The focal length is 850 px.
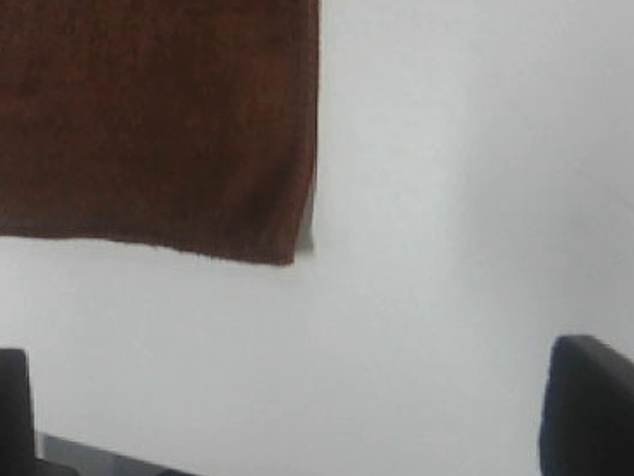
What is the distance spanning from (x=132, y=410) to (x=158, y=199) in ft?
0.216

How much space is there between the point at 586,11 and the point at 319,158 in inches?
3.03

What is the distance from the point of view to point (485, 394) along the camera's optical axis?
23.0 centimetres

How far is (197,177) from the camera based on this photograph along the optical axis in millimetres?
241

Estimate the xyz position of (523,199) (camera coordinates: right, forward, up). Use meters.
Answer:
(0.052, 0.219, 0.010)

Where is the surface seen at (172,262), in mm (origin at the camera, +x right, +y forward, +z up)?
(-43, 252, -7)

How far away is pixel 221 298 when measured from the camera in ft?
0.815

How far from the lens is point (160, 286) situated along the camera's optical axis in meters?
0.254

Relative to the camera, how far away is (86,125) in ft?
0.815

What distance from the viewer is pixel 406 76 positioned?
22.3 centimetres

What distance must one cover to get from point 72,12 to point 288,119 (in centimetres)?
7.3

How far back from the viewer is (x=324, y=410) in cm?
24.5

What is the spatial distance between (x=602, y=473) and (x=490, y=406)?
0.126m

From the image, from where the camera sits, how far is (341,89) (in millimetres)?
229

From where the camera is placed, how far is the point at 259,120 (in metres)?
0.233

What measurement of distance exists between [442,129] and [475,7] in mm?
32

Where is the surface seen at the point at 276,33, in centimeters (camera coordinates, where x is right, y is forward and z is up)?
(-1.1, 22.8, 5.5)
